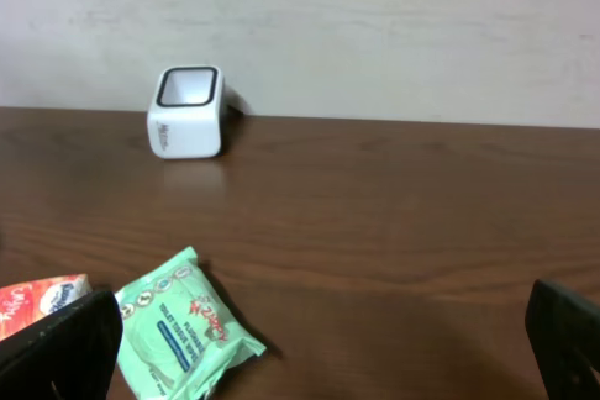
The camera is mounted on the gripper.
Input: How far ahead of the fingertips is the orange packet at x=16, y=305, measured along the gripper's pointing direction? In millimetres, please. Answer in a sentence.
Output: Measured along the approach axis, the fingertips are short of the orange packet at x=16, y=305 by 136 mm.
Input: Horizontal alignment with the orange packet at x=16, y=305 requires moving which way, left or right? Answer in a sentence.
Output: The side of the gripper that the orange packet at x=16, y=305 is on is the left.
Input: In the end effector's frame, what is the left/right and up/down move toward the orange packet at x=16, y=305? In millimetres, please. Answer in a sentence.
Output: To center the orange packet at x=16, y=305 on the tool axis, the gripper moves 207 mm left and 122 mm down.
